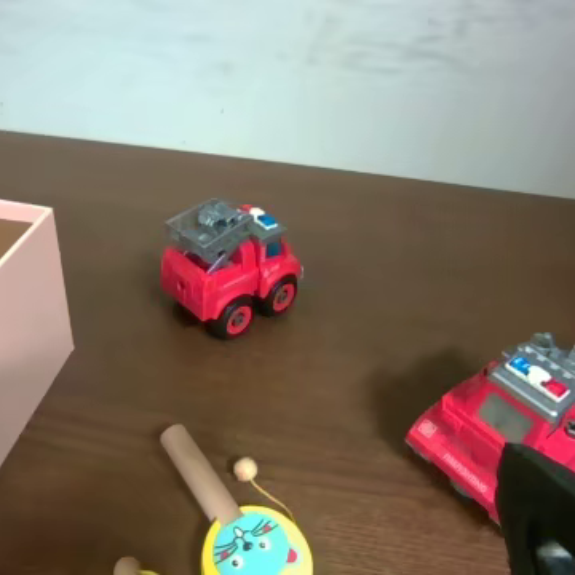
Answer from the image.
> Report the distance the wooden pellet drum at (232, 519) lies ahead of the fingertips along the gripper's heading. No need to be exact.
around 10 cm
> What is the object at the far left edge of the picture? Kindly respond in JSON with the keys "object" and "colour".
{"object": "box", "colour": "pale pink"}
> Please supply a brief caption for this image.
Children's toys on a wooden table
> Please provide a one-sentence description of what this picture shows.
Two red toy fire vehicles, a wooden-handled pellet drum with a cartoon animal face, and part of a pale pink box rest on a dark brown wooden surface, with a second similar wooden-handled item partly visible at the bottom edge.
> How should I move — left/right, up/down — so the gripper aims at the wooden pellet drum at (232, 519)? No need to be exact.
1 cm right, then 13 cm down
